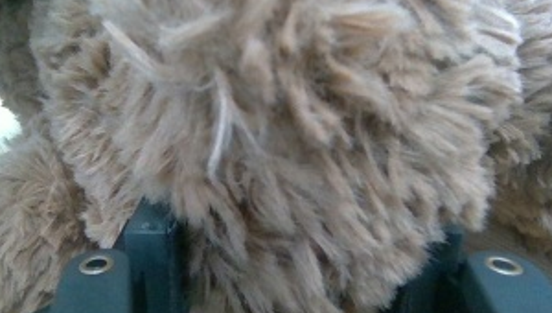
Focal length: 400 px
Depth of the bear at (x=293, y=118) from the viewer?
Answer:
Roughly 2.5 in from the viewpoint.
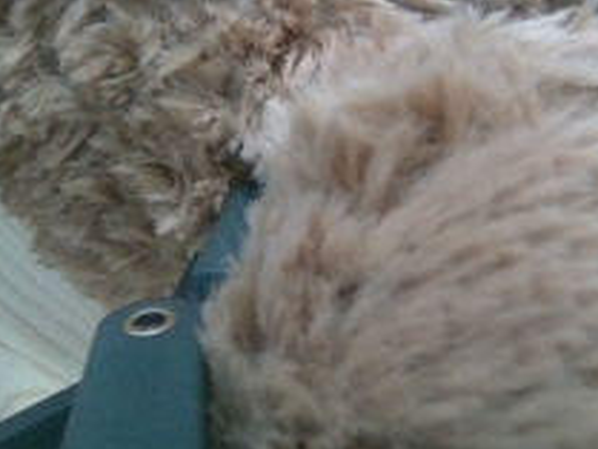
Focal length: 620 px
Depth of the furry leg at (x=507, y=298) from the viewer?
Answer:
Roughly 2.3 in from the viewpoint.
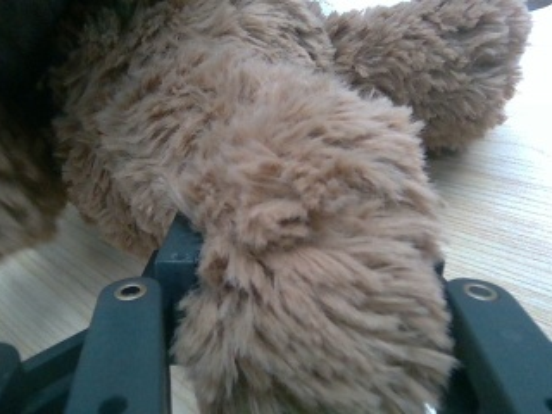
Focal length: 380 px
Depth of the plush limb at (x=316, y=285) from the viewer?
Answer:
Roughly 2.6 in from the viewpoint.
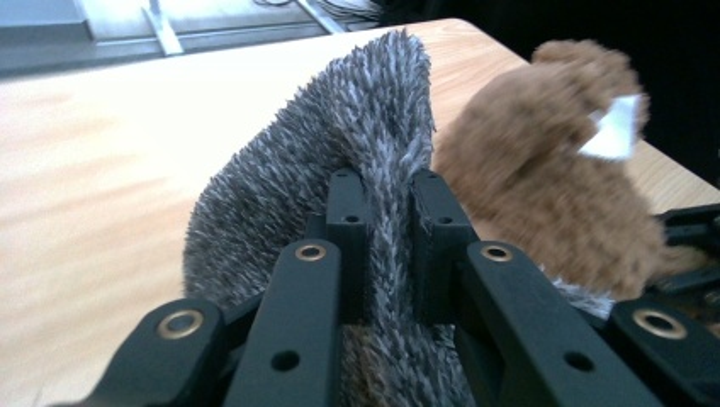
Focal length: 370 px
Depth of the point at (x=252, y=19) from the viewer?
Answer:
Roughly 68.4 in from the viewpoint.
